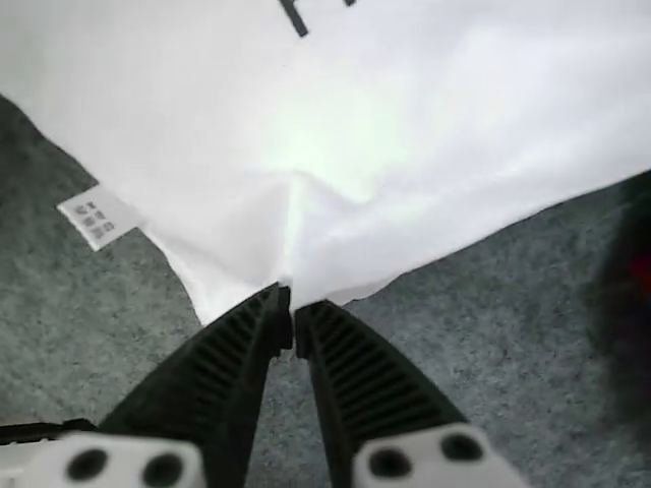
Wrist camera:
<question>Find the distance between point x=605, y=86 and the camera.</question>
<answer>12.6cm</answer>
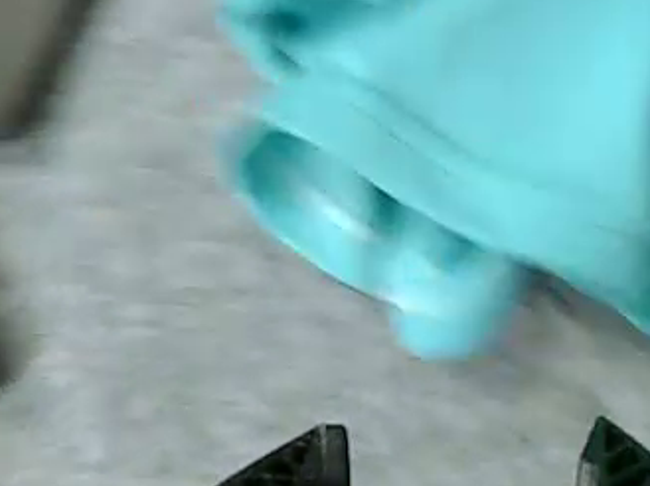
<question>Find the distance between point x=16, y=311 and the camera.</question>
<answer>26.7cm</answer>
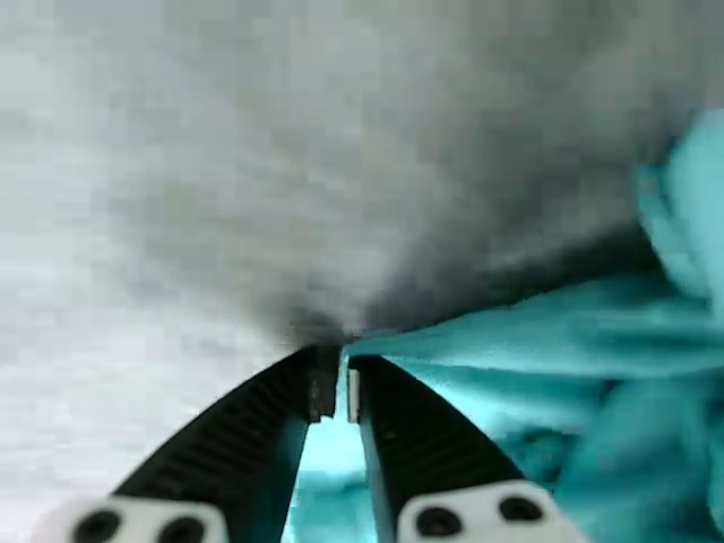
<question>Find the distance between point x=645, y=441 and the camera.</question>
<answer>15.3cm</answer>
